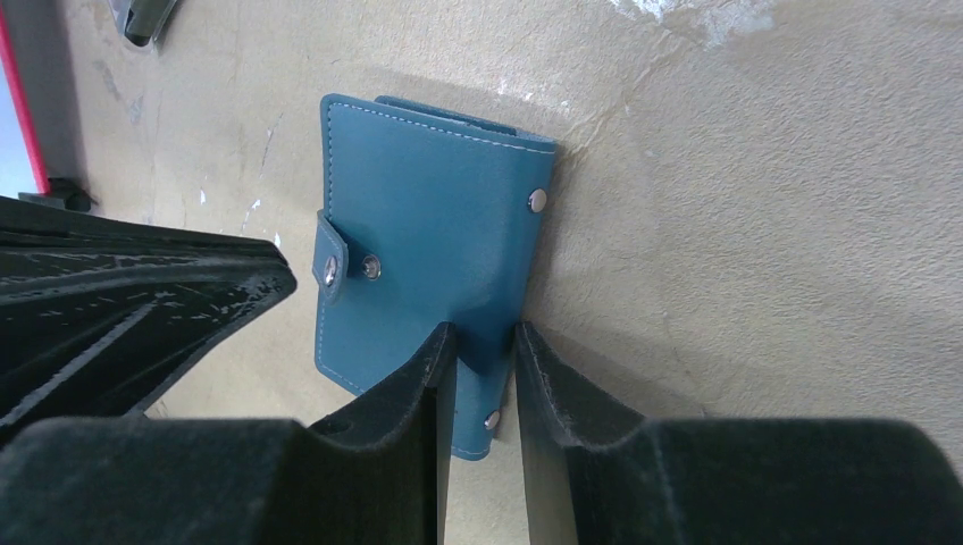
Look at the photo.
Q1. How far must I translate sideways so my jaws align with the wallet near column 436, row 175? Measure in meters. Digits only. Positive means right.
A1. -0.014

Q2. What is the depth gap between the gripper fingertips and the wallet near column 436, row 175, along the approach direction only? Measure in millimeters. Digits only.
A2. 28

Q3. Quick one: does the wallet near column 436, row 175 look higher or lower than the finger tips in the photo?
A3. higher

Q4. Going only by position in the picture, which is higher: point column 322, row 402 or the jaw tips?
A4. the jaw tips

